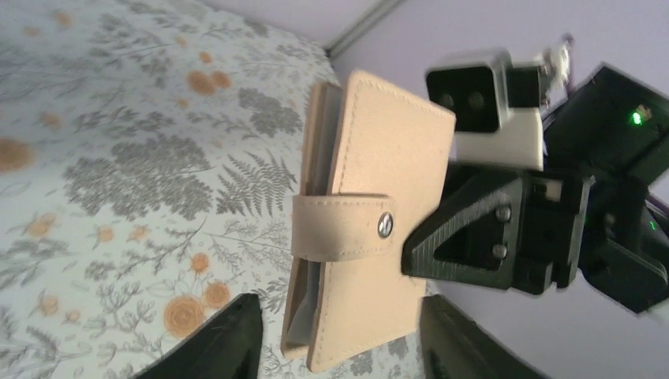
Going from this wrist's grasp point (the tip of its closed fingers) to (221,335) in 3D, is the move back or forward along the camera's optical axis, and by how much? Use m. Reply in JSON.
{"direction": "back", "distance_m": 0.028}

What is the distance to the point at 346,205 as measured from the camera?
0.376 ft

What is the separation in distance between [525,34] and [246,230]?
0.61m

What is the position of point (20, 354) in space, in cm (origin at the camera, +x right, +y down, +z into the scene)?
(-22.2, 11.7, 23.9)

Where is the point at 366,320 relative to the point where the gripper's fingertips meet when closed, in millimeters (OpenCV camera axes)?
(10, 18, 41)

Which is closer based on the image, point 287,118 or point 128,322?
point 128,322

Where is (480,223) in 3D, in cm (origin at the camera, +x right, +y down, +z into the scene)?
(7.8, 1.9, 18.4)

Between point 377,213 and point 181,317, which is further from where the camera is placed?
point 181,317

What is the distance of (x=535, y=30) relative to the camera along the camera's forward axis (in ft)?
2.02

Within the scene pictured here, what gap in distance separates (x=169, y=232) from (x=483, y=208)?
0.31m

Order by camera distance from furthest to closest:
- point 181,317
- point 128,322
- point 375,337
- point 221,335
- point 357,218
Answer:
point 181,317
point 128,322
point 375,337
point 357,218
point 221,335

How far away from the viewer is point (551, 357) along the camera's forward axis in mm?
686

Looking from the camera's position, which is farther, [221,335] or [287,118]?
[287,118]

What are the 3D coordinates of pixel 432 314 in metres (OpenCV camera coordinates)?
(0.023, 0.030, 0.081)

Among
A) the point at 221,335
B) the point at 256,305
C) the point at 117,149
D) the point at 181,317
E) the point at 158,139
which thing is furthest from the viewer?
the point at 158,139

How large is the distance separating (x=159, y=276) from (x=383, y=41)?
0.68 metres

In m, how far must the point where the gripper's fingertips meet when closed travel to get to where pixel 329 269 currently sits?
0.02

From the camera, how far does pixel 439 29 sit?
70.9 centimetres

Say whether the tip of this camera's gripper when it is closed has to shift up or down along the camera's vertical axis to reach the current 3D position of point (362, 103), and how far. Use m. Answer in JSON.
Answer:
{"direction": "up", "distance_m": 0.063}

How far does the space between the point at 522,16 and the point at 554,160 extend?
0.53m

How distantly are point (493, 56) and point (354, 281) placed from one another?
13.9 centimetres

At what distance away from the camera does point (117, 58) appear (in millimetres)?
391

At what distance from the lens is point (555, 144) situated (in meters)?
0.23

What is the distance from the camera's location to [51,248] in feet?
0.90

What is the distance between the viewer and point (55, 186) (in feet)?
0.97

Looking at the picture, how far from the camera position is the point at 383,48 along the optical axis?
783 millimetres

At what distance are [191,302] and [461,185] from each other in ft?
0.94
